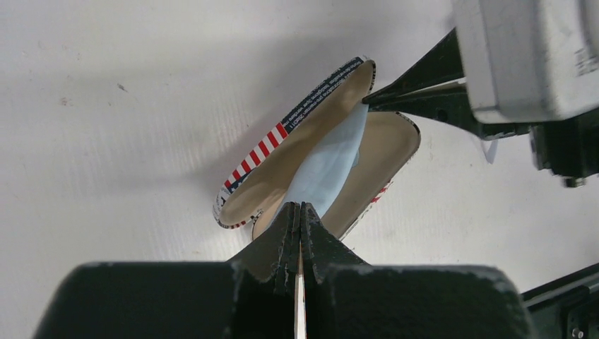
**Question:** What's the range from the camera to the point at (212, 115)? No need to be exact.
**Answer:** 22 cm

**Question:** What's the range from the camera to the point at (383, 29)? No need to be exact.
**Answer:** 26 cm

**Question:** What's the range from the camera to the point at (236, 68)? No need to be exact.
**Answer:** 22 cm

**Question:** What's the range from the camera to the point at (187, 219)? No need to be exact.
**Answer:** 23 cm

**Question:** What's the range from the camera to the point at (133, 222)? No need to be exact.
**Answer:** 21 cm

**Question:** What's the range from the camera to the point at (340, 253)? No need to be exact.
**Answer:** 8 cm

